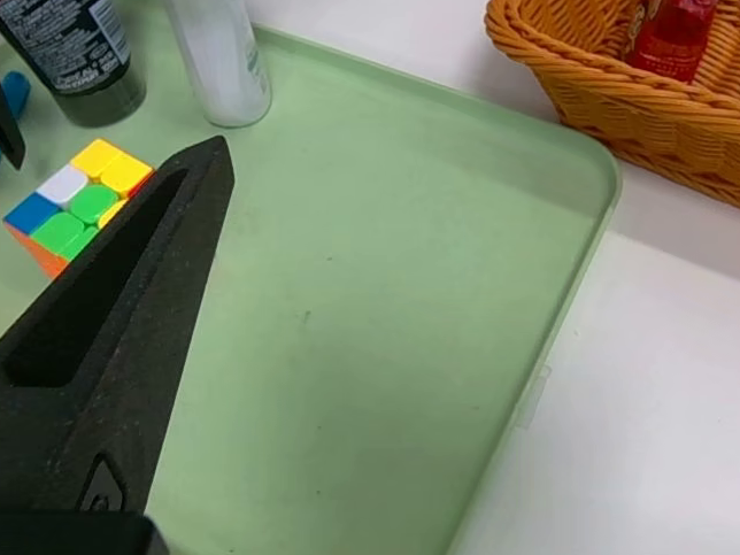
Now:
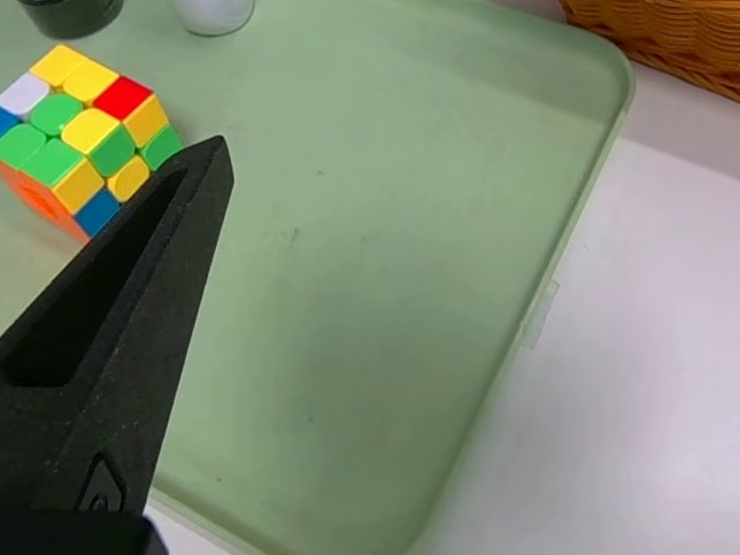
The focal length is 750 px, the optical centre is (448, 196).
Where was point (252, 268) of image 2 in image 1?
[265, 348]
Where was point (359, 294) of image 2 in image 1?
[365, 375]
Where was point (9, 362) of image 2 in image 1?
on the gripper
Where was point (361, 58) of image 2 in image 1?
[369, 150]
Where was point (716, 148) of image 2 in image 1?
[697, 242]
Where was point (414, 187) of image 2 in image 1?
[417, 274]
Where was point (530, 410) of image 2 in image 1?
[524, 489]
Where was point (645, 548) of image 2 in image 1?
out of view
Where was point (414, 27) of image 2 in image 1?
[419, 122]
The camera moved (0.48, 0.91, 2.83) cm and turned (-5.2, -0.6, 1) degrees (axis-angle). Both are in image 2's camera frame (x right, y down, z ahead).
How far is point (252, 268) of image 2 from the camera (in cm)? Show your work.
Match in image 1: (265, 348)
Lens distortion: small
Without the rotation = (265, 348) rotated by (5.2, 0.6, -1) degrees = (278, 281)
Shift in x = 278 - 252 = 26 px
Pixels from centre = 278 - 448 = -170 px
Depth = (focal length * move right - pixels from centre * move ahead) / shift = (750 * 0.48 - (-170) * 2.83) / 26 = (360 - (-481.1)) / 26 = 841.1 / 26 = 32.4 cm
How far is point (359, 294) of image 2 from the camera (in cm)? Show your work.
Match in image 1: (365, 375)
Lens distortion: small
Without the rotation = (365, 375) rotated by (5.2, 0.6, -1) degrees = (377, 306)
Shift in x = 377 - 359 = 18 px
Pixels from centre = 377 - 448 = -71 px
Depth = (focal length * move right - pixels from centre * move ahead) / shift = (750 * 0.48 - (-71) * 2.83) / 18 = (360 - (-200.93)) / 18 = 560.93 / 18 = 31.2 cm
